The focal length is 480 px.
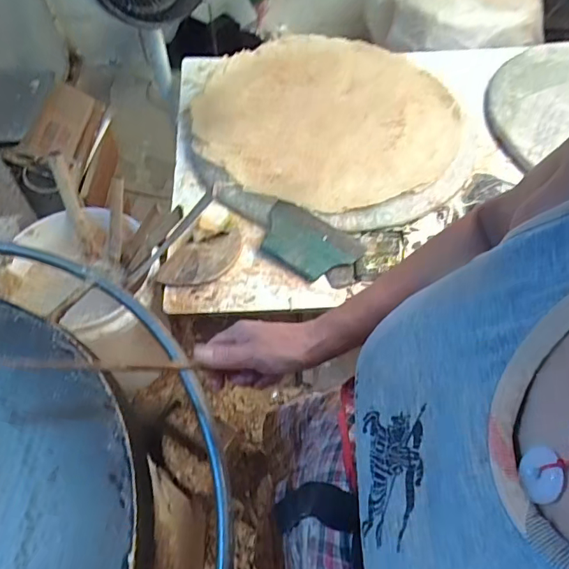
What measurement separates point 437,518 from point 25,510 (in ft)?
1.44

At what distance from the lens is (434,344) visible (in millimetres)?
281

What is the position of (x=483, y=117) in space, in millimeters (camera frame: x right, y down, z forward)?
(460, -387, 1118)

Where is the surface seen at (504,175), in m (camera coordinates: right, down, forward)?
(0.448, -0.223, 0.988)

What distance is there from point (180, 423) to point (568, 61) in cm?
130.5

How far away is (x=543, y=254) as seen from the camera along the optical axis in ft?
0.83

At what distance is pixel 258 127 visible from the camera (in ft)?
3.54

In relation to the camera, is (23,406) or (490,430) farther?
(23,406)

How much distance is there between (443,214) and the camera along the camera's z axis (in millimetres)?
953

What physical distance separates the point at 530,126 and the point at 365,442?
1067 millimetres

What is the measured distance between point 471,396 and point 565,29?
2415mm

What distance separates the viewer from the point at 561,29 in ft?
6.66

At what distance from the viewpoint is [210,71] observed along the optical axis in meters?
1.19

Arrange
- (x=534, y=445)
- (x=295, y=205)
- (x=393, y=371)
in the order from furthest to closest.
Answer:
(x=295, y=205), (x=393, y=371), (x=534, y=445)

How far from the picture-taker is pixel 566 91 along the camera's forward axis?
1.16 metres

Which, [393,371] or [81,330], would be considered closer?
[393,371]

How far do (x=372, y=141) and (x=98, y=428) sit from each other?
76.6 centimetres

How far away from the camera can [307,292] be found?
0.85 m

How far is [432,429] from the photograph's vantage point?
0.845ft

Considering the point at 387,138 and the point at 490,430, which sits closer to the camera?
the point at 490,430

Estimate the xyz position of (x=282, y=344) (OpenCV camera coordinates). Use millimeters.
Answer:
(-2, 57, 463)

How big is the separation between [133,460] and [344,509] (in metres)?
0.26

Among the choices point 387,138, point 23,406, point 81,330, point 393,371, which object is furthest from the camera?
point 387,138
